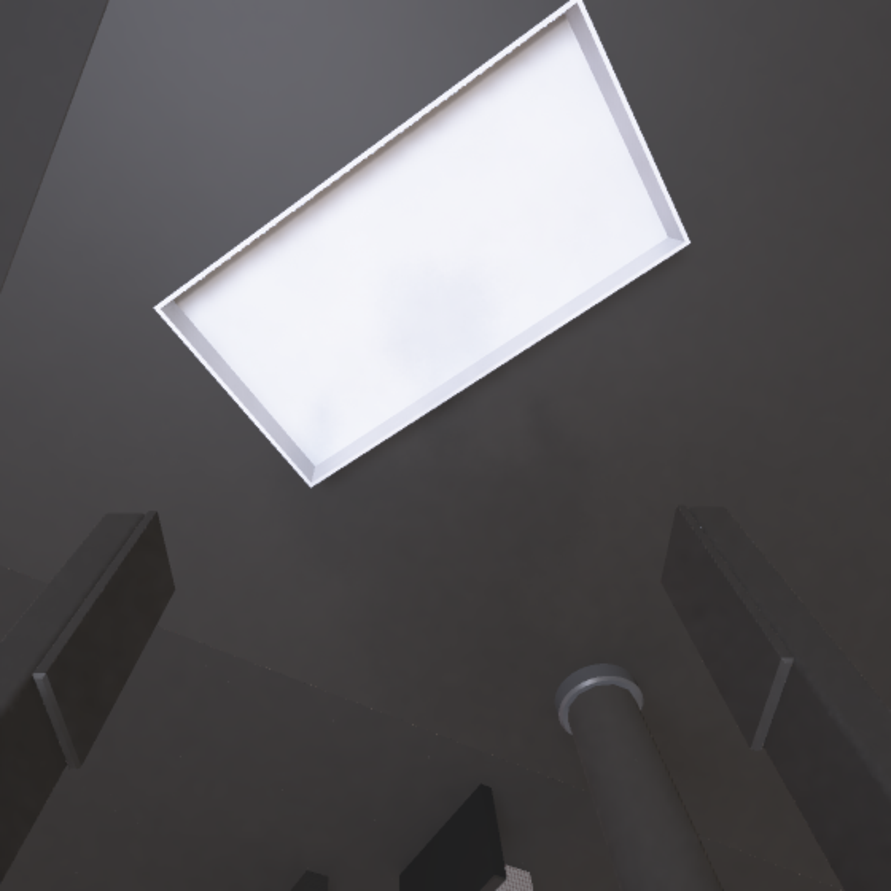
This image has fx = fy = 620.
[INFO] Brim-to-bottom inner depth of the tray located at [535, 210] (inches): 1 inch
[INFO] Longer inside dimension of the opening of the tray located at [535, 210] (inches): 13 inches
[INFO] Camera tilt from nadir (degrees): 25 degrees
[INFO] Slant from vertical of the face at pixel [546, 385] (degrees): 90 degrees
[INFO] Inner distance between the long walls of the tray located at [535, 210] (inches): 7 inches
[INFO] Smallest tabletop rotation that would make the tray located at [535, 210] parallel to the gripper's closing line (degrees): 34 degrees
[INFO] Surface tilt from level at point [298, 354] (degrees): 0 degrees
